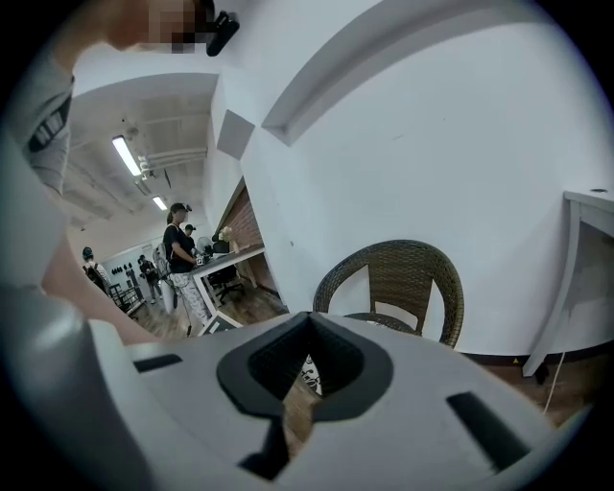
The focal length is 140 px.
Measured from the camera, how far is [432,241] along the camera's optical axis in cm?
42.6

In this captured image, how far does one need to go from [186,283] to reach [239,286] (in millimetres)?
1373

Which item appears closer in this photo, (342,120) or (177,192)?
(342,120)

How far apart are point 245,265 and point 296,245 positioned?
1976mm

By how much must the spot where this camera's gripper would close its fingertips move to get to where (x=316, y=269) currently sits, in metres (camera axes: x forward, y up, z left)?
(0.756, -0.120, -0.054)

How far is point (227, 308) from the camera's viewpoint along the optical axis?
188.8cm

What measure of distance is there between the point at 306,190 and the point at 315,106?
0.457 metres

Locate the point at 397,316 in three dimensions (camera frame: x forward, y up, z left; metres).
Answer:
(0.490, -0.305, -0.360)

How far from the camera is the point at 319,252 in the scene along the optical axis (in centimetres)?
88.3

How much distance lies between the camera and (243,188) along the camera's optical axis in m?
1.498

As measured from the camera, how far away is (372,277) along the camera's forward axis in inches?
23.08

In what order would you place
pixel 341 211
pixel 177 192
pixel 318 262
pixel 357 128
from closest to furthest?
pixel 357 128 < pixel 341 211 < pixel 318 262 < pixel 177 192

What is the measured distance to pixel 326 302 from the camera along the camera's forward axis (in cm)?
63.1

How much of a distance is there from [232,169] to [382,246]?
5.211ft

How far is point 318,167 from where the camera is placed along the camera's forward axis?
706 mm

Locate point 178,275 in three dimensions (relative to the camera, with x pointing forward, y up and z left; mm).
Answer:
(1222, -368, 1388)

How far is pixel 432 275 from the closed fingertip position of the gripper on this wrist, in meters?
0.452

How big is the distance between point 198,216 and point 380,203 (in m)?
6.200

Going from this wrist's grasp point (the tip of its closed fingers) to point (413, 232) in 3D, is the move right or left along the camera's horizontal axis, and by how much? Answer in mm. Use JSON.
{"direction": "right", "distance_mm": 402}

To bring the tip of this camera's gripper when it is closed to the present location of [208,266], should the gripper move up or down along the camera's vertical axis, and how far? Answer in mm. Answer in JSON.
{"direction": "down", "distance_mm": 179}

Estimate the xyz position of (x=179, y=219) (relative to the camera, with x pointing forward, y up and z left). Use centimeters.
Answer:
(141.3, 27.3, 157.0)

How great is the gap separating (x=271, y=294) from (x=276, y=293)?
0.687 feet

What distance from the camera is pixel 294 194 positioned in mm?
806

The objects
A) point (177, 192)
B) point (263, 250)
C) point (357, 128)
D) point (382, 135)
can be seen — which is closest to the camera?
point (382, 135)

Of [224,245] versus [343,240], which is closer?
[343,240]

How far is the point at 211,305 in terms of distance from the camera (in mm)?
1093

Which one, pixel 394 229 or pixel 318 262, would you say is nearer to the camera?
pixel 394 229
